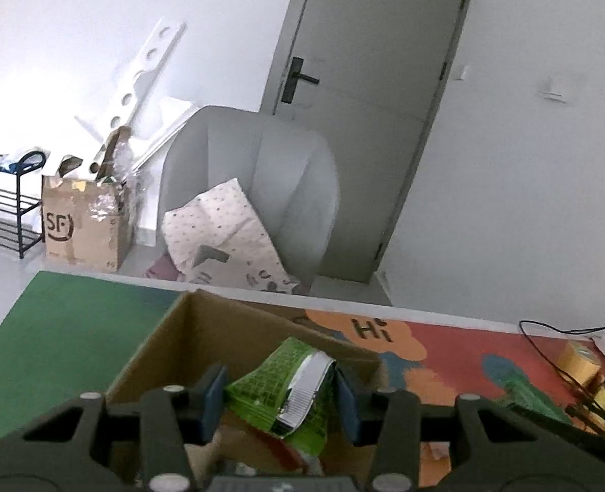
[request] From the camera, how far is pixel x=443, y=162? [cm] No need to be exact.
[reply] 176
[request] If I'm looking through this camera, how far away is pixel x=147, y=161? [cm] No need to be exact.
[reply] 164
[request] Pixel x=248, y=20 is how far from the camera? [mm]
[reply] 1544
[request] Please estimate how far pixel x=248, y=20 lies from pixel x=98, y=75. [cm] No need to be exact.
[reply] 75
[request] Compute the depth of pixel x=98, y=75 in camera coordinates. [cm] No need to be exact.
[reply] 149
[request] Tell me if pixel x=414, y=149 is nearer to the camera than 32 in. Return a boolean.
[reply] False
